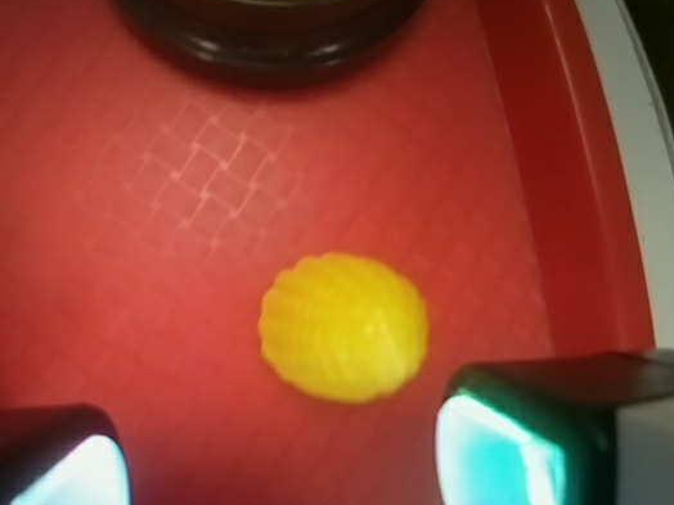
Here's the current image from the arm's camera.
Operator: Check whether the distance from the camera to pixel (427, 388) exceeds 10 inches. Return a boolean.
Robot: false
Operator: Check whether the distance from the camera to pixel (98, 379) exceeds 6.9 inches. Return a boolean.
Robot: false
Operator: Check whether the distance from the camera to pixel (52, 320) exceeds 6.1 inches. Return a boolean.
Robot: false
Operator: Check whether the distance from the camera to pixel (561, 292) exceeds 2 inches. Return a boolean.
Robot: true
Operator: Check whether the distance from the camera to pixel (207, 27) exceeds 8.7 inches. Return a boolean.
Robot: false
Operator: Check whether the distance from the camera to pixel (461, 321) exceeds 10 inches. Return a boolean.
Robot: false
